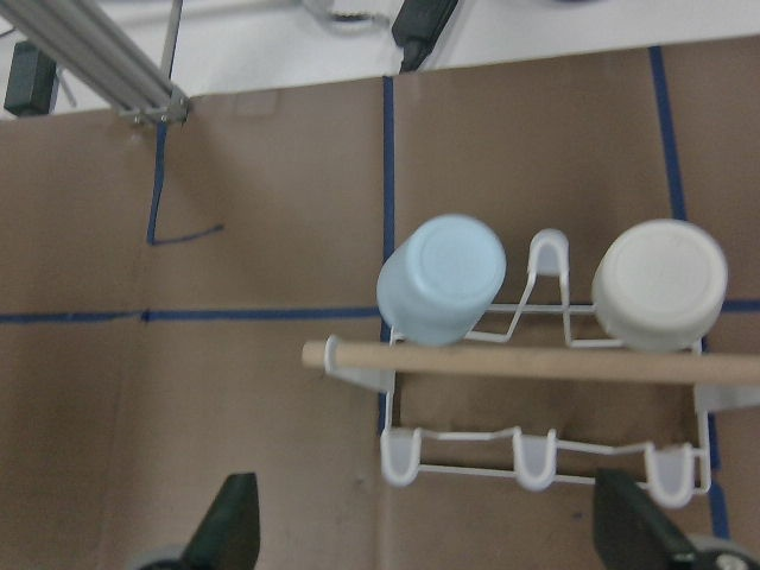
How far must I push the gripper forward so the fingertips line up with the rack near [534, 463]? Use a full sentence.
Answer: For the fingertips to be even with the rack near [534, 463], the arm must advance 4.0 inches.
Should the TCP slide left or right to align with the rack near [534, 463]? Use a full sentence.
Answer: Relative to my fingers, the rack near [534, 463] is on my right.
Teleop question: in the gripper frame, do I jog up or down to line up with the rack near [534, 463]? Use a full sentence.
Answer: To aim directly at the rack near [534, 463], the end effector must shift, in its own frame, down.
